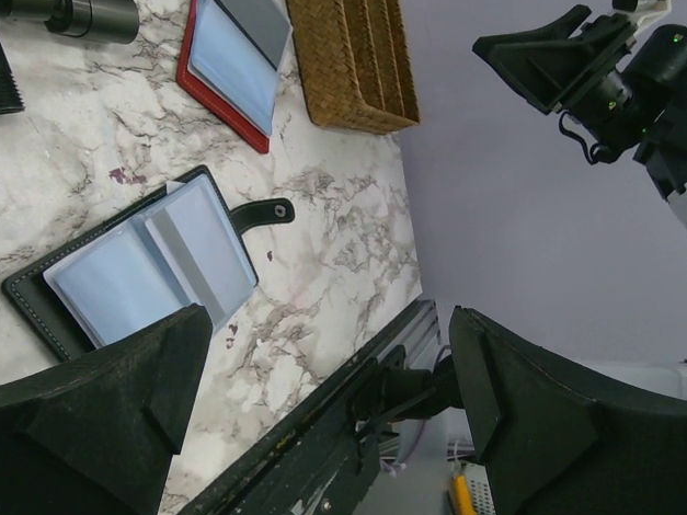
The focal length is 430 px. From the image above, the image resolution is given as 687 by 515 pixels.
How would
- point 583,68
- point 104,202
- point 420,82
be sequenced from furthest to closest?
point 420,82 → point 583,68 → point 104,202

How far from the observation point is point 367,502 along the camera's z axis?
491 millimetres

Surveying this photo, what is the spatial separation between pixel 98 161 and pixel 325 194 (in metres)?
0.28

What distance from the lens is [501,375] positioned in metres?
0.10

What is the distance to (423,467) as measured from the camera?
0.68 m

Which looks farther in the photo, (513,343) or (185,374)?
(185,374)

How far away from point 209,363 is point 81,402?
0.23m

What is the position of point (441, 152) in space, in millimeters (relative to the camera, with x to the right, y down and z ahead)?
(176, -189, 774)

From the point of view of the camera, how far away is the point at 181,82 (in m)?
0.30

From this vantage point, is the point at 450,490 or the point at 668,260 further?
the point at 450,490

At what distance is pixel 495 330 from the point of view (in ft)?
0.38

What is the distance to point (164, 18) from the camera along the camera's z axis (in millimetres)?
299

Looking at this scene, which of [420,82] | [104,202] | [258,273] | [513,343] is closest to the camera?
[513,343]

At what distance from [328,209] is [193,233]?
0.23m

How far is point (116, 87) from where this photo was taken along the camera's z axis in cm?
25.8

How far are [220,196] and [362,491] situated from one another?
369 millimetres

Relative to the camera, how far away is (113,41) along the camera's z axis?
0.24 metres

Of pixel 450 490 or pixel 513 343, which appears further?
pixel 450 490

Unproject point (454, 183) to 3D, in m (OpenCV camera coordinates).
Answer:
(0.200, -0.133, 0.774)

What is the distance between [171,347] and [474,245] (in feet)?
2.37

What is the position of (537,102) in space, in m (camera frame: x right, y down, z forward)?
(0.192, -0.154, 0.423)

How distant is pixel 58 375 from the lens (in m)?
0.09

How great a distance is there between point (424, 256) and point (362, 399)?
1.263 ft
